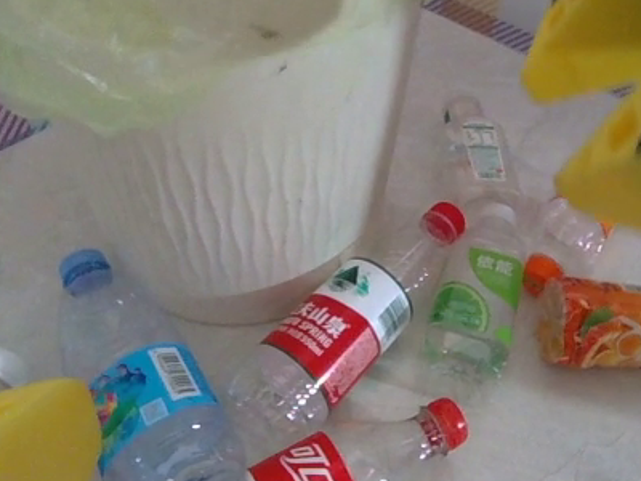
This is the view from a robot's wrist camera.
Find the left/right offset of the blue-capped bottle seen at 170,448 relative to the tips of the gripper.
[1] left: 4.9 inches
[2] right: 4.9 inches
1
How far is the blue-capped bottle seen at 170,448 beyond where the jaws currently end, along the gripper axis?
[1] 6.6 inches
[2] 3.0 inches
1
